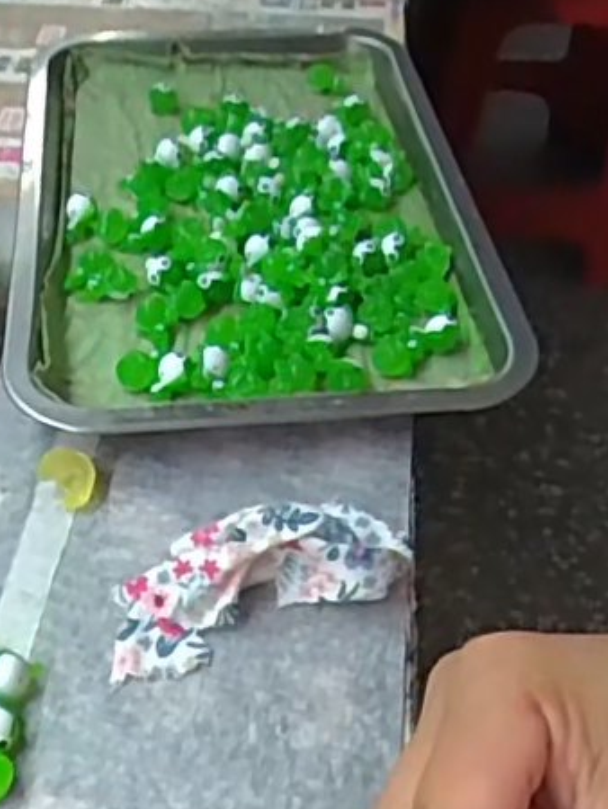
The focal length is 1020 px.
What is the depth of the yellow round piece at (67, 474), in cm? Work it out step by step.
Opposite edges: (48, 450), (91, 501)
True size ≈ 2.5 cm
Size in pixels = sqrt((91 - 48)^2 + (501 - 450)^2) = 67 px
Depth = focal length * true size / size in pixels = 1020 * 2.5 / 67 = 38.1 cm
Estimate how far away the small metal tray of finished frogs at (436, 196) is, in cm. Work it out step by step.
Opposite edges: (3, 344), (538, 344)
True size ≈ 25.3 cm
Size in pixels = 538 - 3 = 535 px
Depth = focal length * true size / size in pixels = 1020 * 25.3 / 535 = 48.2 cm
